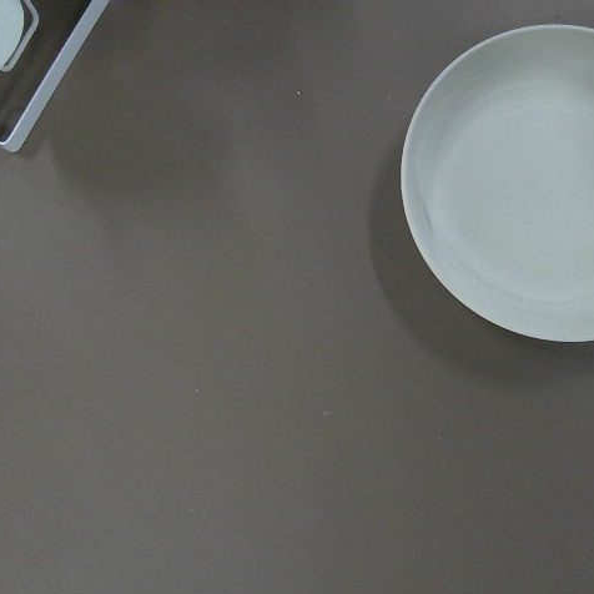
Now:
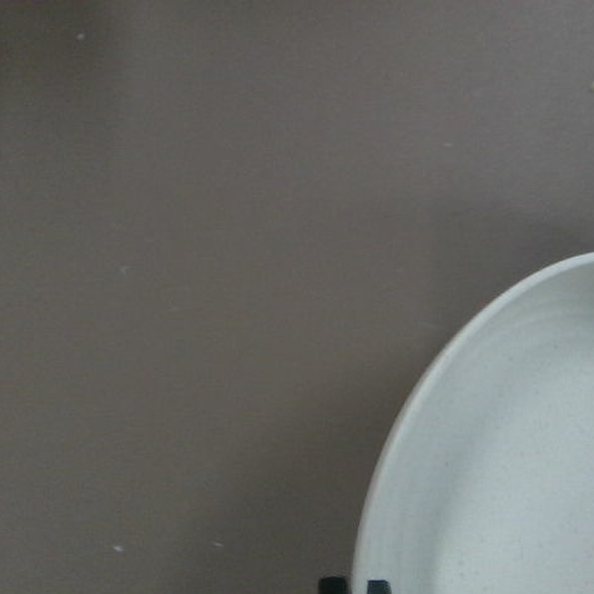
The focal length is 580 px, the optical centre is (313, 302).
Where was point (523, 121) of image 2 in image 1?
out of view
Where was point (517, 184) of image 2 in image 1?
out of view
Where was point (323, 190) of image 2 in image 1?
out of view
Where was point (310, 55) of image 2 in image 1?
out of view
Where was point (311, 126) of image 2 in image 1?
out of view
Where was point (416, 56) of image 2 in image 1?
out of view
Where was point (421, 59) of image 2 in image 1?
out of view
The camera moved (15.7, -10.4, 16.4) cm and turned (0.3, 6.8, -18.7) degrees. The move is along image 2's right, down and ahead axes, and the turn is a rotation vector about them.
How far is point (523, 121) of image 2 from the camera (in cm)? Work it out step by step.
Same point in image 1: out of view, so can't triangulate
Depth: about 26.1 cm
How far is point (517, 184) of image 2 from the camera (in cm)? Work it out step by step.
Same point in image 1: out of view, so can't triangulate
Depth: about 25.9 cm
